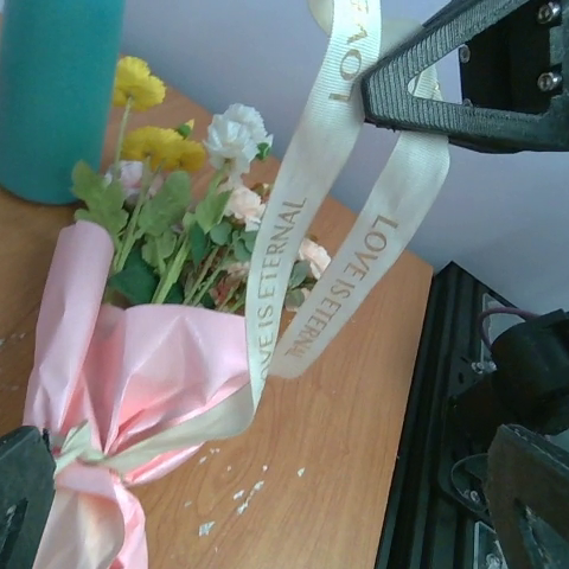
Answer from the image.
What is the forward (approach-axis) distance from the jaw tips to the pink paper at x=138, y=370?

148 millimetres in the pointing direction.

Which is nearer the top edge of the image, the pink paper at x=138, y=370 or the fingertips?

The pink paper at x=138, y=370 is closer to the top edge than the fingertips.

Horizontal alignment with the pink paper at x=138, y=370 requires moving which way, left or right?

Going by the photo, left.

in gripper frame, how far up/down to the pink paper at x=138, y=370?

Go 84 millimetres down.

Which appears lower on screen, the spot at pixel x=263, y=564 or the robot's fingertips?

In the image, the spot at pixel x=263, y=564 appears lower than the robot's fingertips.

